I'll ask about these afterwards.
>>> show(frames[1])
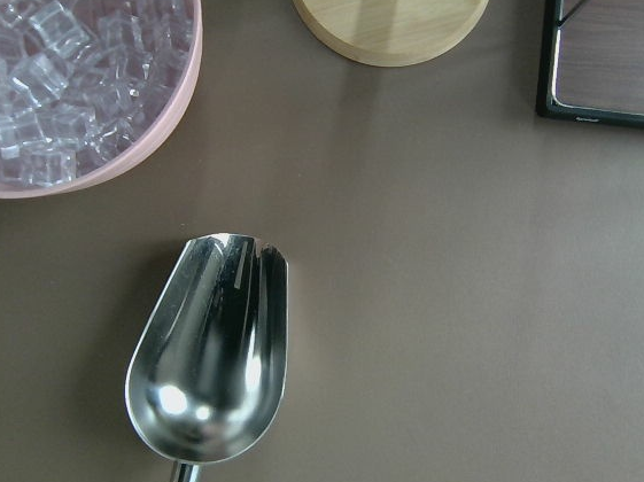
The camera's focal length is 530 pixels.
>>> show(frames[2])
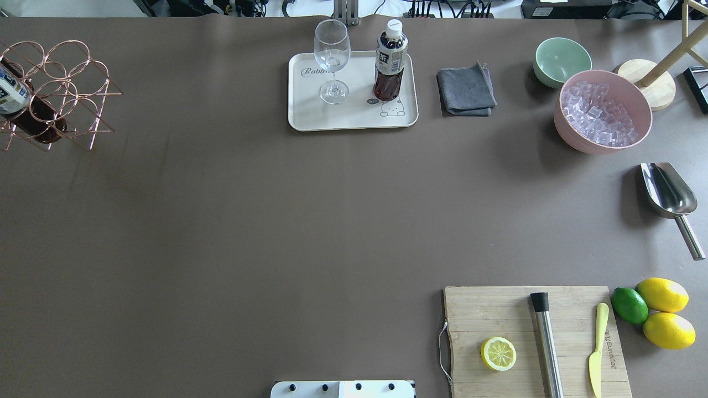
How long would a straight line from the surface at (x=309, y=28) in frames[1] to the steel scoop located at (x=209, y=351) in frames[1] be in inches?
9.4
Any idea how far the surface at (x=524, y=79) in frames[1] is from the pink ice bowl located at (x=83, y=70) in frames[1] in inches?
11.8
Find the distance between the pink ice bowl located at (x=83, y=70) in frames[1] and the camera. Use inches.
13.1
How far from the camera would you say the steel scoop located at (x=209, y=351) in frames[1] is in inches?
13.9
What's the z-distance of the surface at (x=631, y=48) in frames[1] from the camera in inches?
14.9
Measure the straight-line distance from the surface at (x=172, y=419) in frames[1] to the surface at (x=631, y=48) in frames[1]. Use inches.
16.2
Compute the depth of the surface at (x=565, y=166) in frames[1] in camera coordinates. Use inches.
14.9
